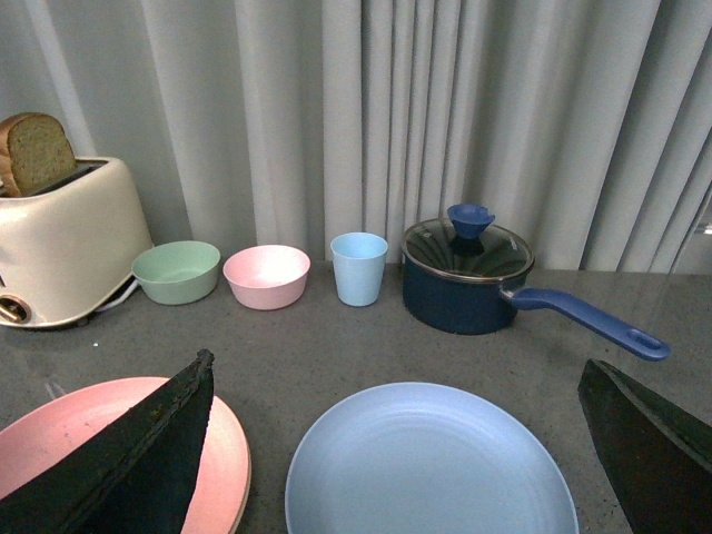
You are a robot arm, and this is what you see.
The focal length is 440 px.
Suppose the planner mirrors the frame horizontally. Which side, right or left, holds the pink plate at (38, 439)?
right
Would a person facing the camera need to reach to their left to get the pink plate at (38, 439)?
no
